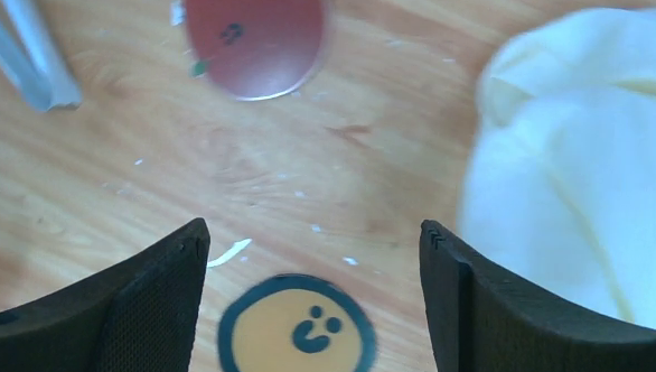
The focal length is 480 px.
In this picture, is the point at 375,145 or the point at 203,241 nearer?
the point at 203,241

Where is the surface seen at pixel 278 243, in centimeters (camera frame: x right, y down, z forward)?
(-2.8, 3.2, 27.4)

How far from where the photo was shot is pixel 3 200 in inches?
11.58

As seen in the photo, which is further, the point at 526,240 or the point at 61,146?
the point at 61,146

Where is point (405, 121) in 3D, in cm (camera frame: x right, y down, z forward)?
(4.1, -3.4, 25.5)

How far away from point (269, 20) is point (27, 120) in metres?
0.157

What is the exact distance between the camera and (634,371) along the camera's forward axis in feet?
0.155

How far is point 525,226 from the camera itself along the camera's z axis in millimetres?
173

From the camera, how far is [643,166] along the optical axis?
0.158 metres

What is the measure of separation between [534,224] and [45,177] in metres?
0.270

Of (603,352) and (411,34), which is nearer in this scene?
(603,352)

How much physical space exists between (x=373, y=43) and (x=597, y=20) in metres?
0.105

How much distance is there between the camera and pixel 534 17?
23.9cm

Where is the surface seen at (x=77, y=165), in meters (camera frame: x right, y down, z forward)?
(-0.147, -0.012, 0.284)

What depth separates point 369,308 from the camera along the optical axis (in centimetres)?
27.2

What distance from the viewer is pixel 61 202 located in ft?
0.948

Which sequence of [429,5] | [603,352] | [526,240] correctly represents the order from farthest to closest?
[429,5], [526,240], [603,352]

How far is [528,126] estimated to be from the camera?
0.181 meters

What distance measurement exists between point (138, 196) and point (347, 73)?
140mm

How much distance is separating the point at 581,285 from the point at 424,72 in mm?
133

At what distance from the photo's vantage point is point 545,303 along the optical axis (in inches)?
3.35

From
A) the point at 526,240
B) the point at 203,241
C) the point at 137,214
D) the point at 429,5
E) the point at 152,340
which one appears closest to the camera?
the point at 152,340

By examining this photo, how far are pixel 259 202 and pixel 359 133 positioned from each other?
0.068 m
